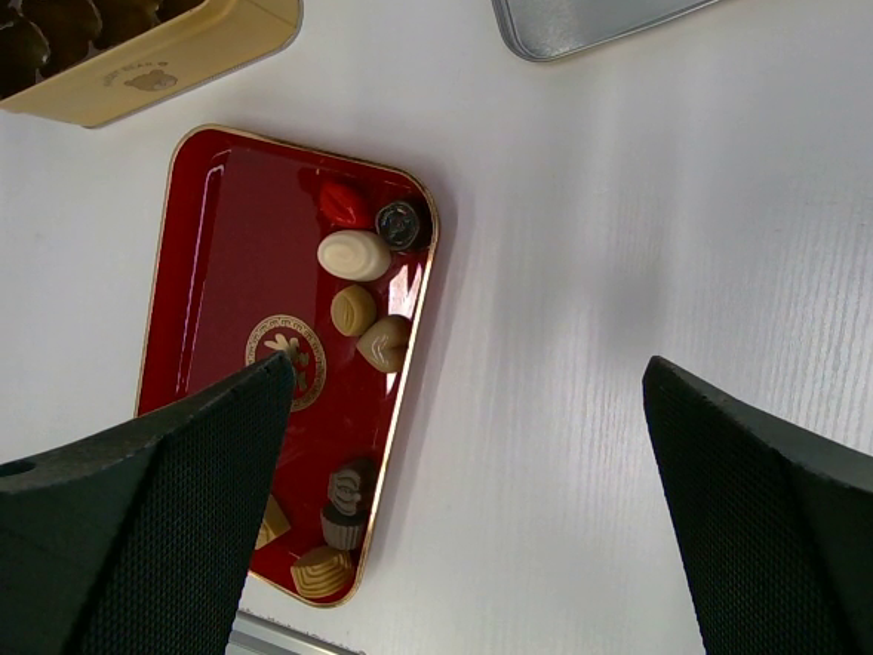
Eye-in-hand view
The red tray at (x=242, y=277) lies ahead of the gripper tips, along the gripper axis, by 0.140 meters.
To line up with the red tray at (x=242, y=277), the gripper must shift left.
To grasp the gold box at (x=252, y=11), the jaws have to slide left.
Ignoring sideways offset, the gold box at (x=252, y=11) is ahead of the fingertips along the tool axis by 0.197 meters.
